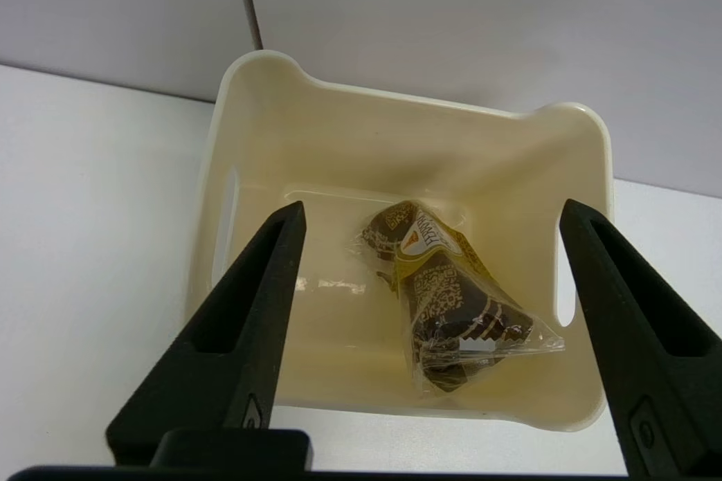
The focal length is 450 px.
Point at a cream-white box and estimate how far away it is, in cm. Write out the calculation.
Location: (403, 103)
Edges: (389, 414), (425, 98)
Span in the image = √((425 - 389)² + (414 - 98)²) = 318 px
Real span ≈ 10.5 cm
Depth = focal length · real span / span in the image = 450 · 10.5 / 318 = 14.9 cm
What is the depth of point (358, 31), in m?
0.173
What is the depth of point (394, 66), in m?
0.193
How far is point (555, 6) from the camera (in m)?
0.147
